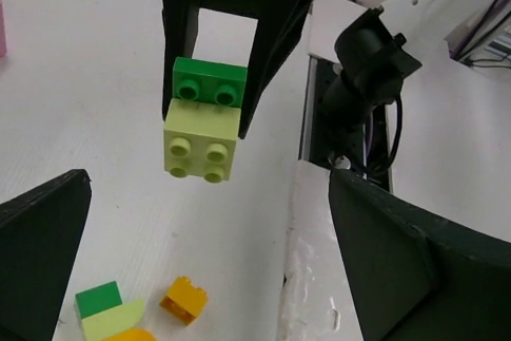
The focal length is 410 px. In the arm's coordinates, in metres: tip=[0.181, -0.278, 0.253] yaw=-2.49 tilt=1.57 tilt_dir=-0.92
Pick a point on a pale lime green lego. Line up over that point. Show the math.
Pale lime green lego: pixel (199, 131)
Spot straight below the gripper: (135, 326)
Gap right in the image ~ 0.000 m
Gap up in the image ~ 0.029 m
Image right, in the arm's axes = (cos(yaw), sin(yaw)) = (cos(-2.49), sin(-2.49)) = (-0.795, -0.606)
Image up, in the arm's axes = (-sin(yaw), cos(yaw)) = (0.606, -0.795)
Move = gap right * image right + gap up * image up = 0.000 * (-0.795, -0.606) + 0.029 * (0.606, -0.795) = (0.018, -0.023) m
Target = tip + move = (0.181, -0.278) + (0.018, -0.023) = (0.199, -0.301) m
Length of the move = sqrt(0.018**2 + (-0.023)**2) = 0.029 m
Lined up before the move (within 0.02 m)? 0.029 >= 0.02, so no
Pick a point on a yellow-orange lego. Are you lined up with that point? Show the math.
Yellow-orange lego: pixel (184, 300)
Spot straight below the gripper: (135, 326)
Gap right in the image ~ 0.038 m
Gap up in the image ~ 0.023 m
Image right, in the arm's axes = (cos(yaw), sin(yaw)) = (cos(-2.49), sin(-2.49)) = (-0.795, -0.606)
Image up, in the arm's axes = (-sin(yaw), cos(yaw)) = (0.606, -0.795)
Move = gap right * image right + gap up * image up = 0.038 * (-0.795, -0.606) + 0.023 * (0.606, -0.795) = (-0.016, -0.041) m
Target = tip + move = (0.181, -0.278) + (-0.016, -0.041) = (0.165, -0.319) m
Length of the move = sqrt((-0.016)**2 + (-0.041)**2) = 0.044 m
Lined up (within 0.02 m)? 0.044 >= 0.02, so no
